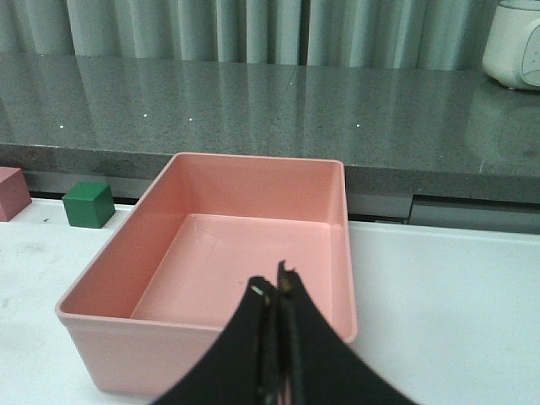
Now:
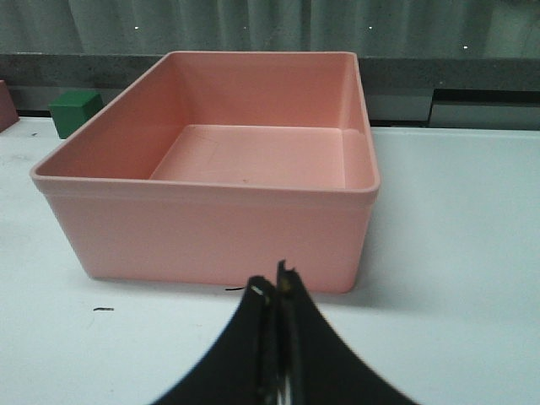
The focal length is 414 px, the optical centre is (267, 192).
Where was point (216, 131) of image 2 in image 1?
[215, 222]
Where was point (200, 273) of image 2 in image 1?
hidden
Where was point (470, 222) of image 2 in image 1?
[441, 336]
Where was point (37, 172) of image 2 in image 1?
[61, 308]
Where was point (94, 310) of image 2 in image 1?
out of view
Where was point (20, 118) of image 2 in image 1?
[32, 200]
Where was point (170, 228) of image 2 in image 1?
[174, 357]
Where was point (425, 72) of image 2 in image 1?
[405, 180]
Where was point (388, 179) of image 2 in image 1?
[370, 283]
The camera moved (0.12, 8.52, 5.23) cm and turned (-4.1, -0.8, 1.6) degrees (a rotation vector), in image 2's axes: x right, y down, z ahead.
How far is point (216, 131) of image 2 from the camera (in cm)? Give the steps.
In image 1: (215, 222)
Lens distortion: small
With the camera's turn undone = (215, 222) rotated by (4.1, 0.8, -1.6) degrees = (221, 194)
Shift in y = 194 − 131 = 63 px
Pixels from centre = 194 − 192 = 2 px
Depth = (focal length × move down − pixels from centre × move ahead) ÷ shift = (414 × 8.52 − 2 × 5.23) ÷ 63 = (3527.28 − 10.46) ÷ 63 = 3516.82 ÷ 63 = 55.8 cm
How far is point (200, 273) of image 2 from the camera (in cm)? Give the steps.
In image 1: hidden, so can't triangulate
Depth by eye ≈ 32.1 cm
